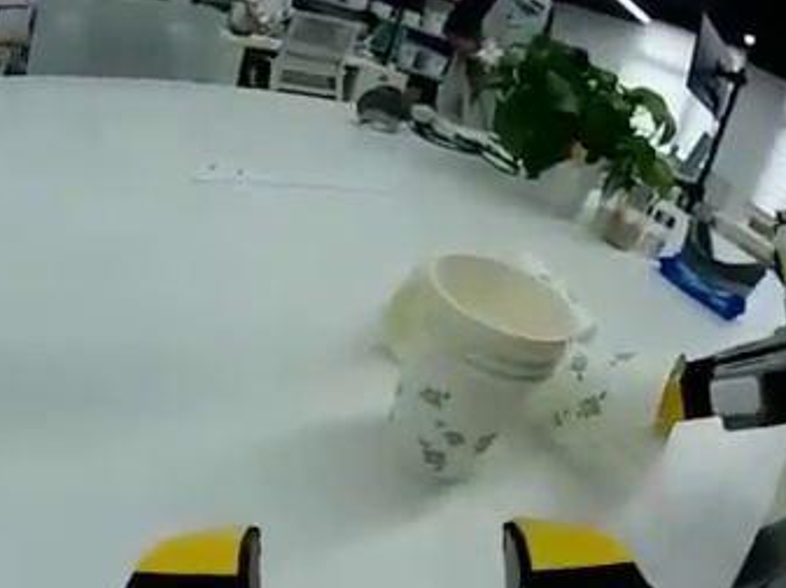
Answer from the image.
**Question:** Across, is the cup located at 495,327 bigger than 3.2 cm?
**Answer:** yes

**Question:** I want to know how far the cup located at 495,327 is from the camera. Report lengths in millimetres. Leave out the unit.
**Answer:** 195

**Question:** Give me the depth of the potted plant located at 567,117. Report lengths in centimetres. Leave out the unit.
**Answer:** 73.9

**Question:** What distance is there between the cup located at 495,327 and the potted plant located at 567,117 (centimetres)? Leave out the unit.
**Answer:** 68.4

